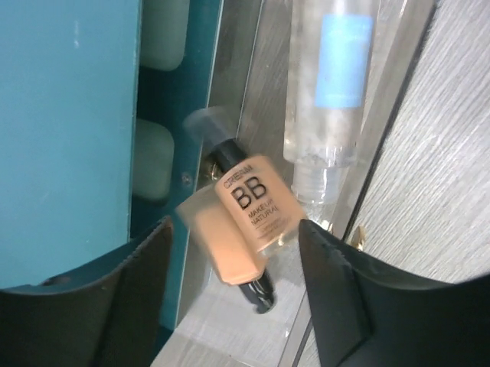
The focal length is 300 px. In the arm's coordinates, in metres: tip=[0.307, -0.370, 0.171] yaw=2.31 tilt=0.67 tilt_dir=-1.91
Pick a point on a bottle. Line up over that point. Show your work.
Bottle: at (268, 213)
Where the gripper would land: (254, 205)
Offset right in the image ~ 0.008 m
Offset up in the image ~ -0.005 m
Image right, in the arm's axes = (cos(yaw), sin(yaw)) = (cos(2.31), sin(2.31)) = (-0.674, 0.739)
Image up, in the arm's axes = (-sin(yaw), cos(yaw)) = (-0.739, -0.674)
Move = offset right * image right + offset up * image up = 0.008 * (-0.674, 0.739) + (-0.005) * (-0.739, -0.674) = (-0.002, 0.009) m
Target = tip + move = (0.307, -0.370) + (-0.002, 0.009) = (0.305, -0.361) m
Length of the move = sqrt((-0.002)**2 + 0.009**2) = 0.009 m
Already lined up (within 0.02 m)? 0.009 < 0.02, so yes
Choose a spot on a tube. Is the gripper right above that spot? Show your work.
Tube: at (332, 32)
Where the gripper would land: (254, 205)
Offset right in the image ~ 0.036 m
Offset up in the image ~ 0.087 m
Image right, in the arm's axes = (cos(yaw), sin(yaw)) = (cos(2.31), sin(2.31)) = (-0.674, 0.739)
Image up, in the arm's axes = (-sin(yaw), cos(yaw)) = (-0.739, -0.674)
Move = offset right * image right + offset up * image up = 0.036 * (-0.674, 0.739) + 0.087 * (-0.739, -0.674) = (-0.089, -0.032) m
Target = tip + move = (0.307, -0.370) + (-0.089, -0.032) = (0.218, -0.402) m
Length of the move = sqrt((-0.089)**2 + (-0.032)**2) = 0.095 m
Lined up (within 0.02 m)? 0.095 >= 0.02, so no
